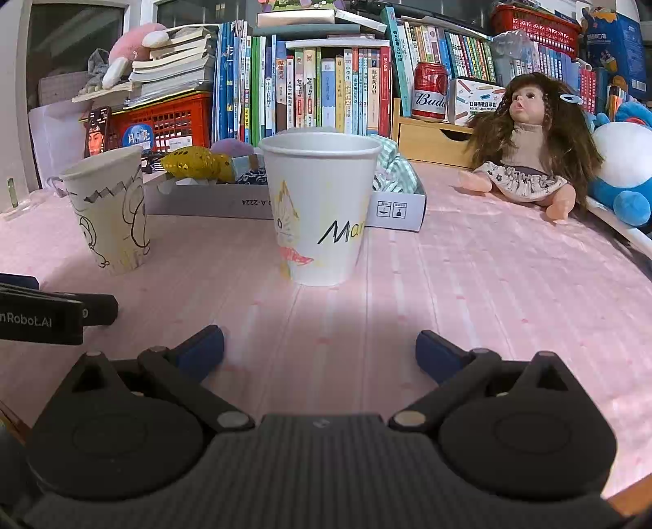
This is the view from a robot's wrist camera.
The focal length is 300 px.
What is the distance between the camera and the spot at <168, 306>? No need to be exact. 17 centimeters
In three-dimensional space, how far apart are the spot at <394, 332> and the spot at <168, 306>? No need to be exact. 14 centimeters
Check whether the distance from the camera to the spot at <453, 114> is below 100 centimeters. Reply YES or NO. YES
